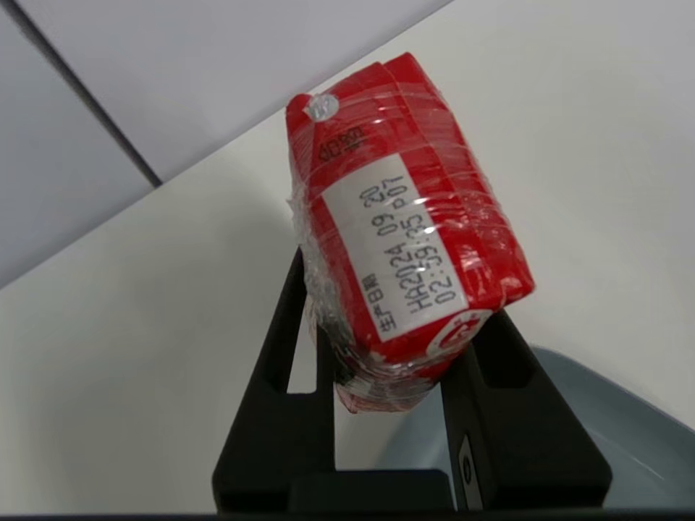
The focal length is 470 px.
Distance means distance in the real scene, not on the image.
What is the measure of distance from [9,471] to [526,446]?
25.1cm

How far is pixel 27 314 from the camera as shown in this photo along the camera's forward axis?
0.842 ft

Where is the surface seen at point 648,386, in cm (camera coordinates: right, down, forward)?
(13.2, 5.5, 20.3)

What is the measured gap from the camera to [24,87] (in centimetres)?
20.5

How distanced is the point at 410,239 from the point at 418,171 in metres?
0.012

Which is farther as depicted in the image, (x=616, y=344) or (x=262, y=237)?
(x=262, y=237)

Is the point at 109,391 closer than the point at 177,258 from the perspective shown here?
Yes

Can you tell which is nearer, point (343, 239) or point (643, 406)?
point (343, 239)

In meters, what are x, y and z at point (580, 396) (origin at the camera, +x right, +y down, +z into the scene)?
(0.098, 0.057, 0.195)

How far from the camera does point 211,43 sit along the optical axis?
0.243 metres

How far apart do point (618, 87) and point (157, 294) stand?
29.4 cm

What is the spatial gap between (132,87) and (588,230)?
0.797ft

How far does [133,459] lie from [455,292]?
20.6cm

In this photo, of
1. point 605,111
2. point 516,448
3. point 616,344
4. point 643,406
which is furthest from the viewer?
point 605,111

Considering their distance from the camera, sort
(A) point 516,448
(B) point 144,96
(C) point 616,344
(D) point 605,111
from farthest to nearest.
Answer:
(D) point 605,111 > (B) point 144,96 > (C) point 616,344 > (A) point 516,448

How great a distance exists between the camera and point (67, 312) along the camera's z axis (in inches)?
10.02

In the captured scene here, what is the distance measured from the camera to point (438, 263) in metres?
0.070

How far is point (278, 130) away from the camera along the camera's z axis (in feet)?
0.969

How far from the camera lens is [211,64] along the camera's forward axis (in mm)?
252

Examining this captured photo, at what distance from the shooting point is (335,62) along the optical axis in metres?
0.305

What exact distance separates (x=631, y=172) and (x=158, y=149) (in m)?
0.265

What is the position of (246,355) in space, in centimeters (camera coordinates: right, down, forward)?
(-5.0, 4.7, 23.1)

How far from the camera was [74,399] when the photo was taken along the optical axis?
0.232m
